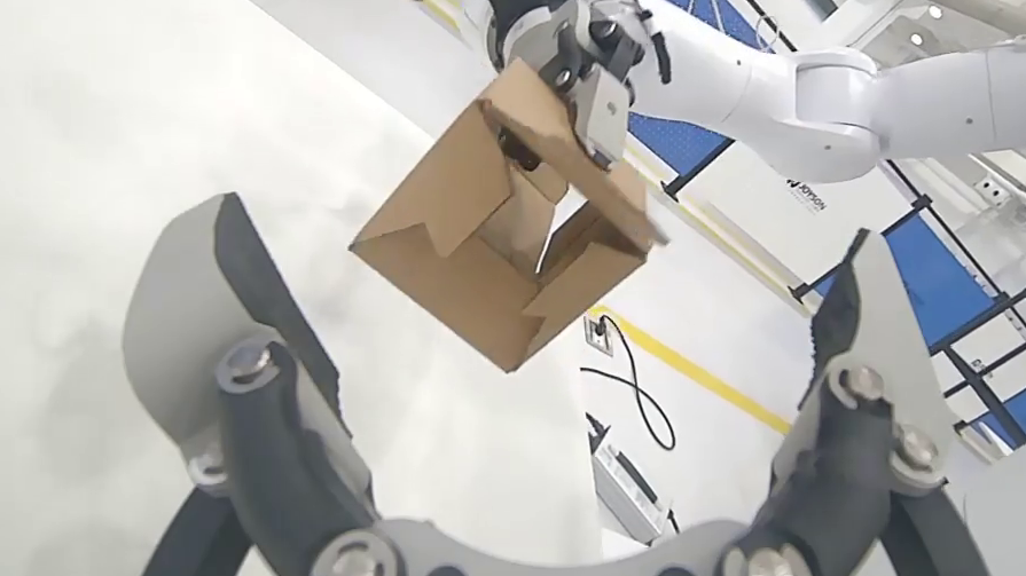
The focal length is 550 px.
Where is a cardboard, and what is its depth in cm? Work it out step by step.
Position in the image: (461, 238)
Endpoints: (431, 149), (591, 305)
Apparent size = sqrt((591 - 431)^2 + (305 - 149)^2) = 223 px
True size: about 7.9 cm
Depth = focal length * true size / apparent size = 550 * 7.9 / 223 = 19.5 cm
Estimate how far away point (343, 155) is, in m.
0.48
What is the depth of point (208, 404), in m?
0.08
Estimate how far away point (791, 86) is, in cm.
45.5
